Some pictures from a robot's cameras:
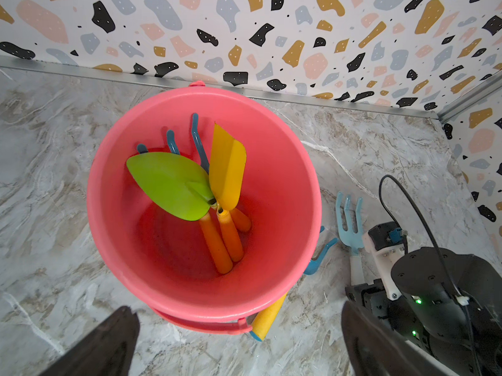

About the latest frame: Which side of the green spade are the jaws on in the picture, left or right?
Right
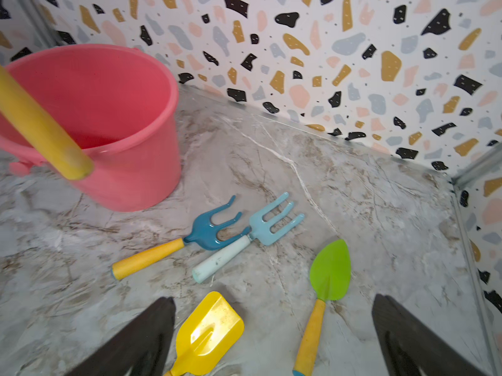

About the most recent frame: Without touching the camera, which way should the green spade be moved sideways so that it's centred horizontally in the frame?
Left
